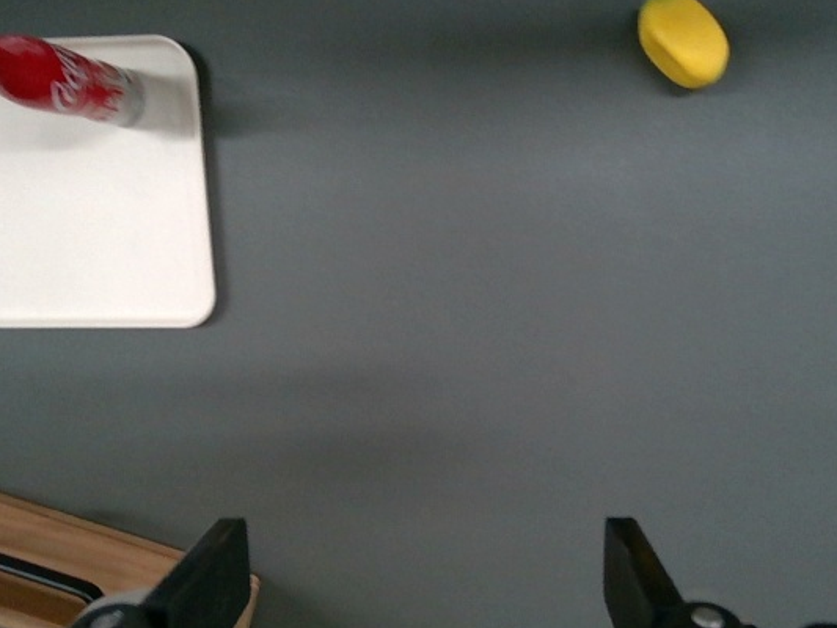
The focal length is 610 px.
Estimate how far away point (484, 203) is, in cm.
55.5
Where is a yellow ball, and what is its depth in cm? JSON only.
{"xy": [682, 38], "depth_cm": 47.9}
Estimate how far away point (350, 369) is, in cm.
59.1
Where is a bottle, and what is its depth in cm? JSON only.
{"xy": [40, 76], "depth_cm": 43.8}
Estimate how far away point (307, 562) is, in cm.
63.2
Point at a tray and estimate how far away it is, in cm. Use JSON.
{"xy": [79, 217], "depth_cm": 57.9}
